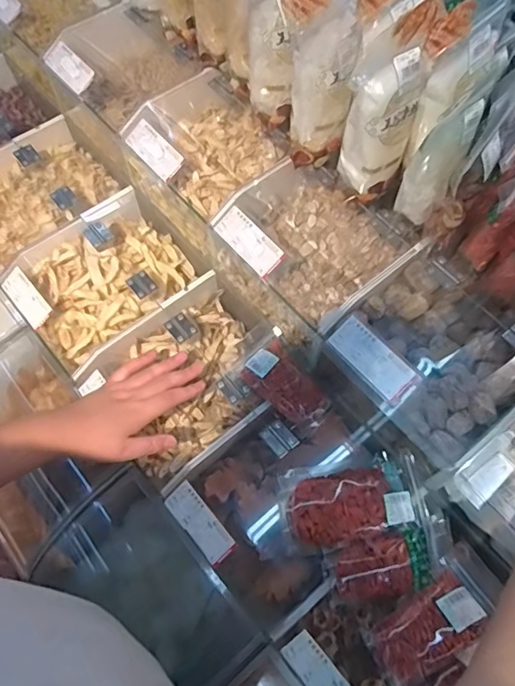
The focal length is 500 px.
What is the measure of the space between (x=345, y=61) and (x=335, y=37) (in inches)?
0.98

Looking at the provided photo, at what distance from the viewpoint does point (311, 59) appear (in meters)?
0.53

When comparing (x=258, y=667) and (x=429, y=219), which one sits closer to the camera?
(x=429, y=219)

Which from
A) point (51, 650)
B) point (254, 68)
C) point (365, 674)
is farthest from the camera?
point (254, 68)

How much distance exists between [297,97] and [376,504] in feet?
1.51

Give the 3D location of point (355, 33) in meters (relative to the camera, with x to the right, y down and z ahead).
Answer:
(0.096, -0.303, 0.492)

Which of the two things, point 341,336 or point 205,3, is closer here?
point 341,336

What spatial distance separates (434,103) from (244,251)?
254 mm

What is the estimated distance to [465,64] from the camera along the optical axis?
47.3cm

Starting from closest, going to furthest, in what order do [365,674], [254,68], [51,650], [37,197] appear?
[51,650]
[365,674]
[254,68]
[37,197]

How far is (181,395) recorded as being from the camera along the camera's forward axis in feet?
1.99

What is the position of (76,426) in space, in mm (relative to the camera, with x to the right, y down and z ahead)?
(-192, 89, 537)

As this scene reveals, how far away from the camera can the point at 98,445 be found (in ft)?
1.77

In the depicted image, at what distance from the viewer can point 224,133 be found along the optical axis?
0.72 metres

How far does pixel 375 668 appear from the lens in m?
0.52

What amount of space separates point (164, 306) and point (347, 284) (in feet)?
0.82

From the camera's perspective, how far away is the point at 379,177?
55.9 centimetres

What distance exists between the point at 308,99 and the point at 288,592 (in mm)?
550

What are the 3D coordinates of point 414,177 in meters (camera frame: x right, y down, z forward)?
(0.159, -0.167, 0.505)

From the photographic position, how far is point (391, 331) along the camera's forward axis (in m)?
0.56

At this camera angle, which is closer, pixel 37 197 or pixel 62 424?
pixel 62 424

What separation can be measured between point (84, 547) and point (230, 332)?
18.82 inches

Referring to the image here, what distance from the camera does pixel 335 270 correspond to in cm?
66.0
